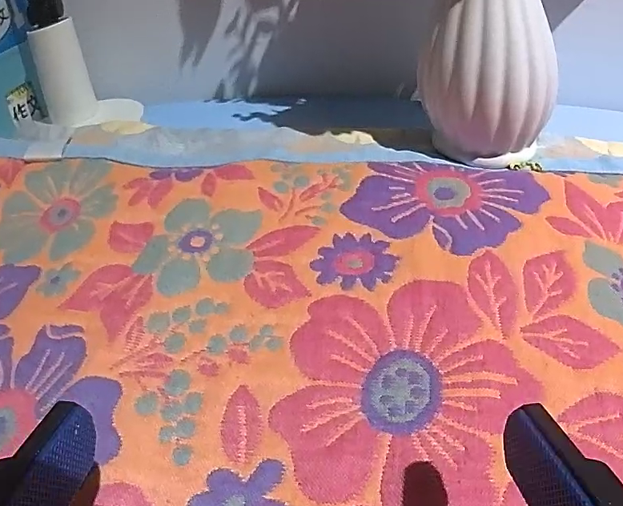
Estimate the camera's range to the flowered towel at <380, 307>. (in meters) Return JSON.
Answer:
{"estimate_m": 0.21}
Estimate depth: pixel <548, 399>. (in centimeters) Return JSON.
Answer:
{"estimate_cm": 16}
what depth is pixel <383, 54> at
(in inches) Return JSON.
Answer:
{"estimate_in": 16}
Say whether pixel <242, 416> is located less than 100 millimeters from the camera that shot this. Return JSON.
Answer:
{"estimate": false}
